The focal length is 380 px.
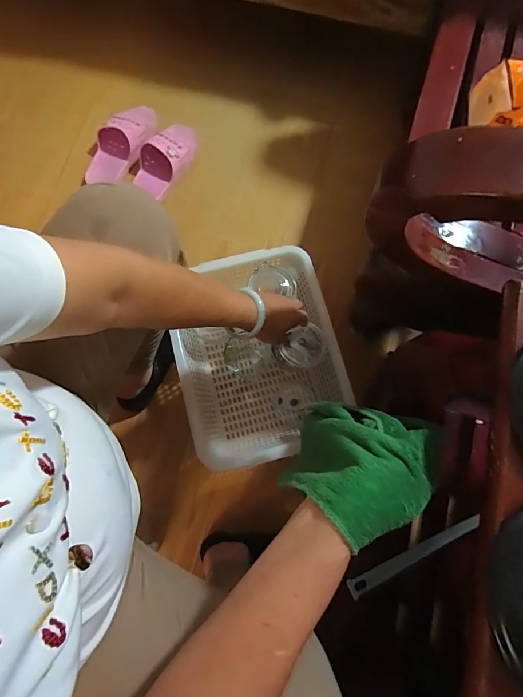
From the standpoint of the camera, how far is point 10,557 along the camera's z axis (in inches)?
8.92

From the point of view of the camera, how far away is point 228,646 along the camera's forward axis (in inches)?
10.87

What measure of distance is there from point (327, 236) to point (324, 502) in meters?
0.692

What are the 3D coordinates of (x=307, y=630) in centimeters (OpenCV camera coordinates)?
(3.4, 21.0, 28.3)

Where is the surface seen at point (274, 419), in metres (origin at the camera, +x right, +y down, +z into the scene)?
(0.028, 0.150, 0.799)

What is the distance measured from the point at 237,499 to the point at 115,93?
1.043m

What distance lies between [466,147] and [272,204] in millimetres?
623

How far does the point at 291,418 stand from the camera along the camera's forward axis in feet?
2.604

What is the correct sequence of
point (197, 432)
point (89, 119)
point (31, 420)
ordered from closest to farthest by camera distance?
point (31, 420)
point (197, 432)
point (89, 119)

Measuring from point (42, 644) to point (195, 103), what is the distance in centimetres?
111.6

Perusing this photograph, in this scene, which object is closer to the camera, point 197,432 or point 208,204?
point 197,432

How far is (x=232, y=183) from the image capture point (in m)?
0.928

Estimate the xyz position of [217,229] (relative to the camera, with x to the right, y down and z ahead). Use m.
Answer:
(-0.102, -0.276, 0.885)

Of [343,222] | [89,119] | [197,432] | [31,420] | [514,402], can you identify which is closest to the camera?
[31,420]

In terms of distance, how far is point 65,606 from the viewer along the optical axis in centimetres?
25.1

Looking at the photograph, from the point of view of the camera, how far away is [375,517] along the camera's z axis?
0.302 metres

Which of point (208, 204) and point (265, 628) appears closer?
point (265, 628)

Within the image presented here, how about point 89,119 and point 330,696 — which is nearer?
point 330,696

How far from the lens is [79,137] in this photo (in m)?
1.061

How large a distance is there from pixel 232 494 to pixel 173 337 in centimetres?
33.4

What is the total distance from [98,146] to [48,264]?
2.651 ft

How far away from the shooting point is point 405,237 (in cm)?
46.1

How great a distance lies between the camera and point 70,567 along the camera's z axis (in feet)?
0.884
